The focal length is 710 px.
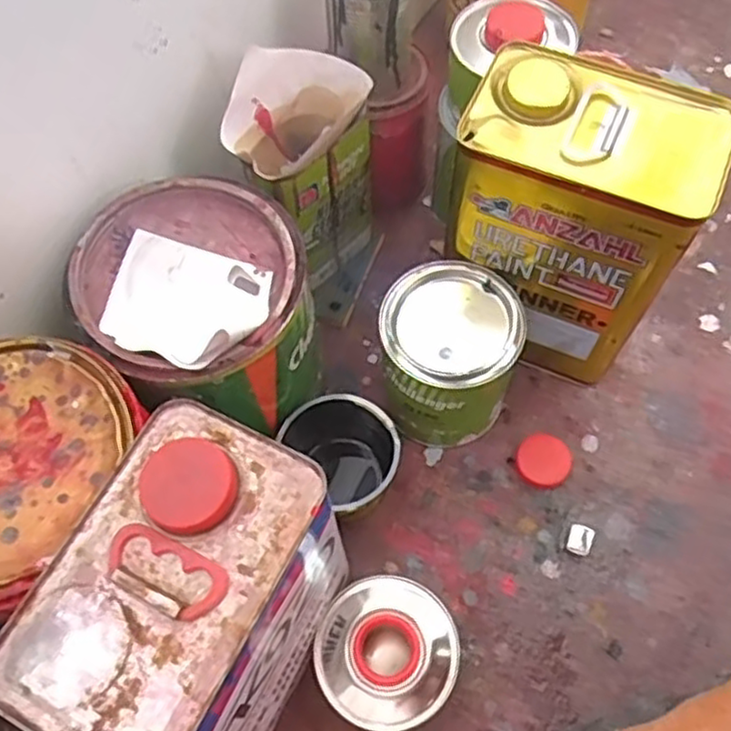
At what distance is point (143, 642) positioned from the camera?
33.3 centimetres

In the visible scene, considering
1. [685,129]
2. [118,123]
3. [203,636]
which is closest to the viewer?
[203,636]

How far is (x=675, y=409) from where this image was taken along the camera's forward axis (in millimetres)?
636

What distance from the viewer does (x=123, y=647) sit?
1.093 feet

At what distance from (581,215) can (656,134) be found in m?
0.07

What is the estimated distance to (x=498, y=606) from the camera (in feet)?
1.86

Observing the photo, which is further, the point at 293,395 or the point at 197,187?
the point at 293,395

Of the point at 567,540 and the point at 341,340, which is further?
the point at 341,340

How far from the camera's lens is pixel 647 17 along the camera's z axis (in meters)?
0.86

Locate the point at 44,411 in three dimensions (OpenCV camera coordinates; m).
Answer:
(-0.198, 0.028, 0.439)

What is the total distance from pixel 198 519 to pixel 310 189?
12.62 inches

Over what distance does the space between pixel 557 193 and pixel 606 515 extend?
0.29 m

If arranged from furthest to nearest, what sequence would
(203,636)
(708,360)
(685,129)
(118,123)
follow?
1. (708,360)
2. (118,123)
3. (685,129)
4. (203,636)

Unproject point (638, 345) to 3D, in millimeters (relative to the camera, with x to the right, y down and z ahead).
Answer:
(257, -19, 670)

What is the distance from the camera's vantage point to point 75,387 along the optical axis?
0.44 meters

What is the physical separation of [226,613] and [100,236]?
11.52 inches

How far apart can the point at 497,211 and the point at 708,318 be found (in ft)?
1.00

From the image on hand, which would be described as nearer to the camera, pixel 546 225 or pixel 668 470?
pixel 546 225

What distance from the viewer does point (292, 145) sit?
0.61 m

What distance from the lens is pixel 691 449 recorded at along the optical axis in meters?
0.62

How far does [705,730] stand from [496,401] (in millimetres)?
397

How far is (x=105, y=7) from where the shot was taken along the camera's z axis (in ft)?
1.52

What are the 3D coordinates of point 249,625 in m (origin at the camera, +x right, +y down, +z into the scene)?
(-0.054, 0.122, 0.335)
